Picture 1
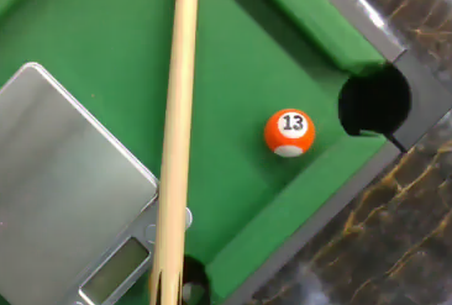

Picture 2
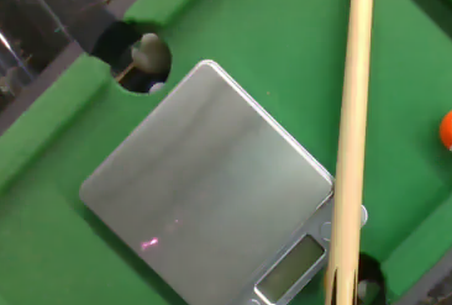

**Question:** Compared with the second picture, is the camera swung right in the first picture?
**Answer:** yes

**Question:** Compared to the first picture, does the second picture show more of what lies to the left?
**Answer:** yes

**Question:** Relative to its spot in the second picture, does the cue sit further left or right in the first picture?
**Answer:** left

